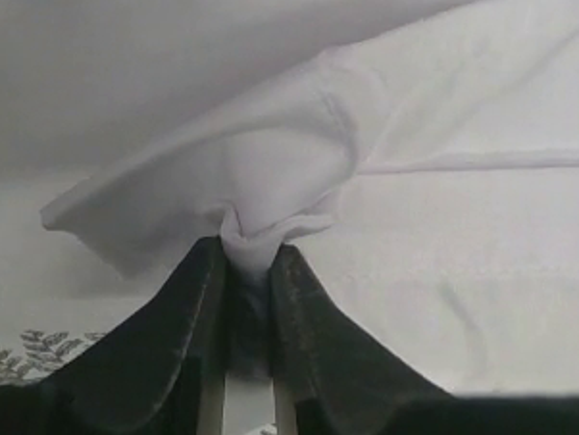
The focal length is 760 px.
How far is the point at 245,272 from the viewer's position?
0.480 ft

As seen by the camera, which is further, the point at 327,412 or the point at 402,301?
the point at 402,301

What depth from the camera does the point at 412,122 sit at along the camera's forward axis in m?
0.174

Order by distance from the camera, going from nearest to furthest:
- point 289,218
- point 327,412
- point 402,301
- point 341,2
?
point 327,412
point 341,2
point 289,218
point 402,301

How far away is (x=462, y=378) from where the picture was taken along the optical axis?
22.0 centimetres

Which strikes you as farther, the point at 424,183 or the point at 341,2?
the point at 424,183

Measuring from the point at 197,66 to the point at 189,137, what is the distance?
1.7 centimetres

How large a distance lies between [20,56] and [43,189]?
34 millimetres

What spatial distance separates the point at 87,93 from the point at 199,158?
0.029 metres

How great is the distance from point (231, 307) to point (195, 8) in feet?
0.205

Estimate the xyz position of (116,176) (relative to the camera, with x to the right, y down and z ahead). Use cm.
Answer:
(-4.1, -1.0, 17.5)

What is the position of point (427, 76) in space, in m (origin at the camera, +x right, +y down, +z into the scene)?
(0.031, -0.032, 0.168)

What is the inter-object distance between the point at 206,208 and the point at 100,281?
43 millimetres

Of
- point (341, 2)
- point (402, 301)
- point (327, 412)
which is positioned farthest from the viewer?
point (402, 301)

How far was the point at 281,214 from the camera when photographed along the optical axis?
177 mm

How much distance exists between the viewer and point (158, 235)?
17.8 cm

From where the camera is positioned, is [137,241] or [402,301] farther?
[402,301]

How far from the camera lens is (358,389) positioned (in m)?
0.078

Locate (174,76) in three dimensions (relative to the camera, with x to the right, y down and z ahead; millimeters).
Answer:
(-26, -31, 165)

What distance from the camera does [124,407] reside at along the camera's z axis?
72 mm

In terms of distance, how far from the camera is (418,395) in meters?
0.077

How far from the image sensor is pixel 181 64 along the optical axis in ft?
0.537
